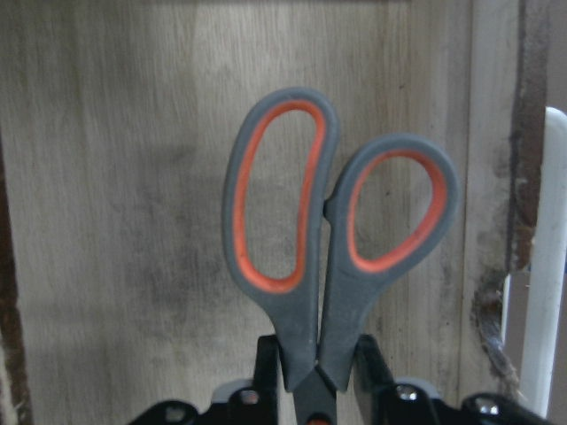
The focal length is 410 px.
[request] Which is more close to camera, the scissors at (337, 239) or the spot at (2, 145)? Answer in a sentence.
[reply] Comparing the scissors at (337, 239) and the spot at (2, 145), the smaller distance from the camera belongs to the scissors at (337, 239).
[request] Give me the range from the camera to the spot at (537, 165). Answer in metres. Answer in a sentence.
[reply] The camera is separated from the spot at (537, 165) by 0.139 metres.
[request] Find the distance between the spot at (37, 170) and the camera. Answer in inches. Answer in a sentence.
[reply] The depth of the spot at (37, 170) is 7.5 inches.
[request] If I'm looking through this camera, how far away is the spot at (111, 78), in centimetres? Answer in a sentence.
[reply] The camera sees the spot at (111, 78) at a depth of 18.5 centimetres.
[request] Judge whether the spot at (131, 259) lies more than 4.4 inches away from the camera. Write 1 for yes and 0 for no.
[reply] 1
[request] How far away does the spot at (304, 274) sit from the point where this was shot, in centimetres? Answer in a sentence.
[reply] The estimated depth of the spot at (304, 274) from the camera is 13.5 centimetres.
